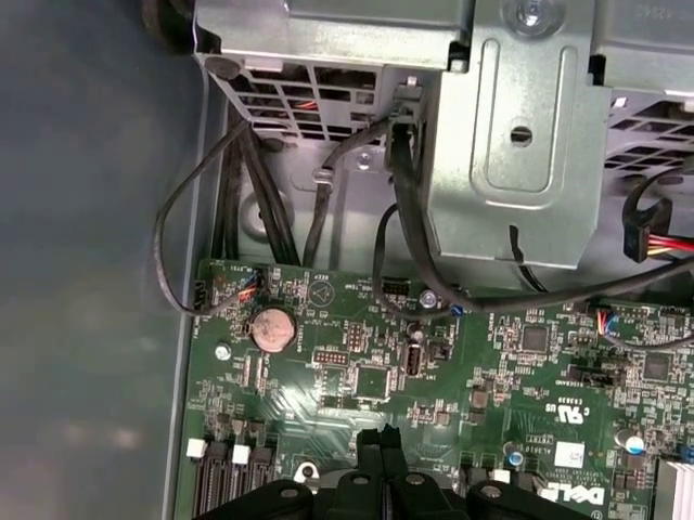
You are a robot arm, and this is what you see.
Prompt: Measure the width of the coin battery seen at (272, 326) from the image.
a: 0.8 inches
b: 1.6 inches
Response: a

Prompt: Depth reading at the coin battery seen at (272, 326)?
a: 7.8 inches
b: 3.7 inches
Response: a

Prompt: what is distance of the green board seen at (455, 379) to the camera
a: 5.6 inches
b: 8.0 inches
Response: b

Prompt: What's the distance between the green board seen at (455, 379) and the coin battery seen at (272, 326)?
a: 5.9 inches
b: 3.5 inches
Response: b

